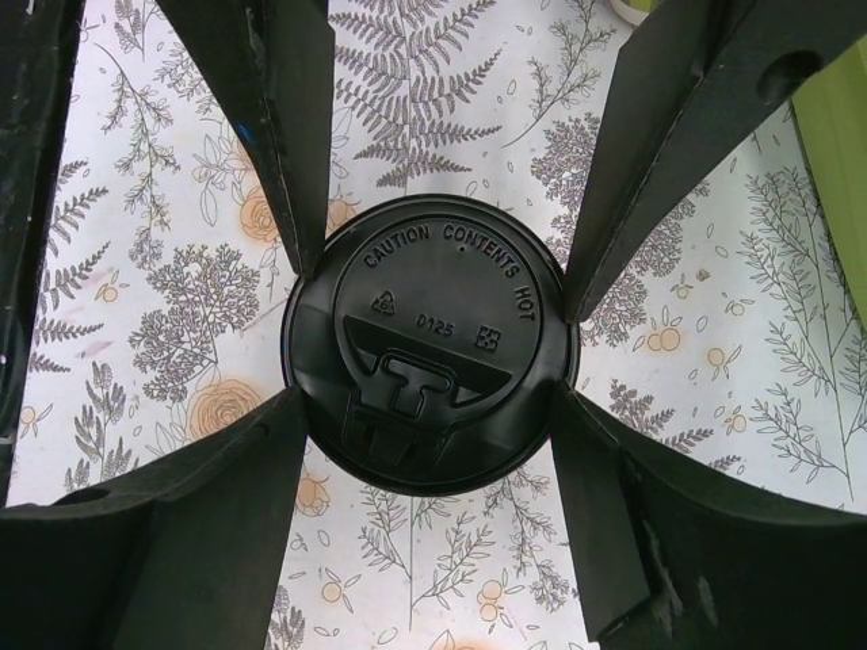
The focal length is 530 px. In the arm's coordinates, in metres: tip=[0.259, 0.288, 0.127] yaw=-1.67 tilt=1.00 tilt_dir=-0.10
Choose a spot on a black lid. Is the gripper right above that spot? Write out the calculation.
Black lid: pixel (428, 341)
Where the gripper would land: (429, 399)
Error right in the picture ≈ 0.000 m
Error up in the picture ≈ 0.015 m
Picture right, in the arm's axes = (cos(yaw), sin(yaw)) = (cos(-1.67), sin(-1.67)) = (-0.099, -0.995)
Picture up, in the arm's axes = (-sin(yaw), cos(yaw)) = (0.995, -0.099)
Move = error right × picture right + error up × picture up = 0.000 × (-0.099, -0.995) + 0.015 × (0.995, -0.099) = (0.015, -0.001) m
New position = tip + move = (0.259, 0.288) + (0.015, -0.001) = (0.274, 0.287) m
Distance to move = √(0.015² + (-0.001)²) = 0.015 m
Lined up (within 0.02 m)? 0.015 < 0.02, so yes
